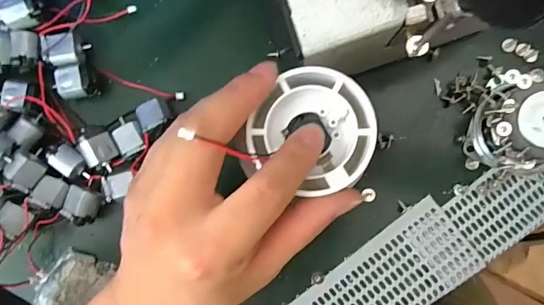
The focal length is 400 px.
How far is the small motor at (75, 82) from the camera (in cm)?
24.9
